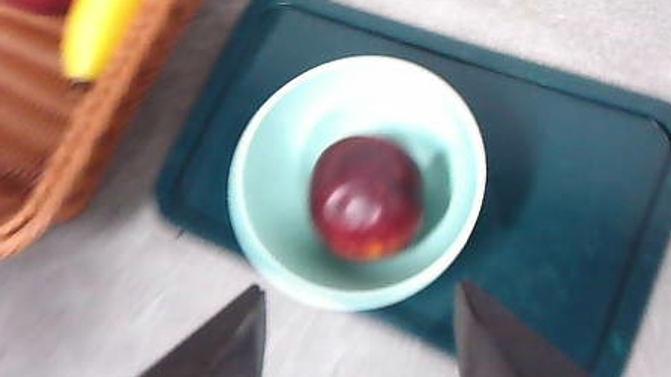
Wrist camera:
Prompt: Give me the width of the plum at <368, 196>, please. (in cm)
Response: It measures about 5.3 cm.

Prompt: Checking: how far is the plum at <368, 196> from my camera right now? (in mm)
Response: Estimated at 305 mm.

